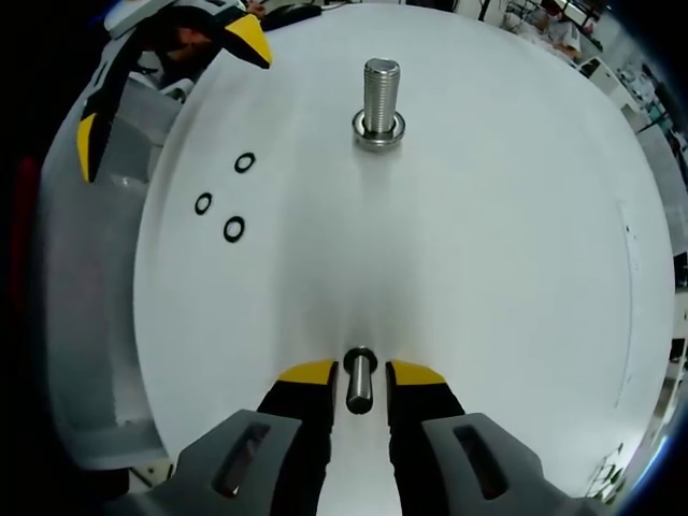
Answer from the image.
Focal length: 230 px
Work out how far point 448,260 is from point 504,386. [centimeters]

10.1

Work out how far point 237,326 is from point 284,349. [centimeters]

3.6

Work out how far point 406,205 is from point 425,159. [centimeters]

4.0

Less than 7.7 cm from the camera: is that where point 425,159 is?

No

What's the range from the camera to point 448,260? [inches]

5.2

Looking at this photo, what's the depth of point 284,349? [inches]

5.0

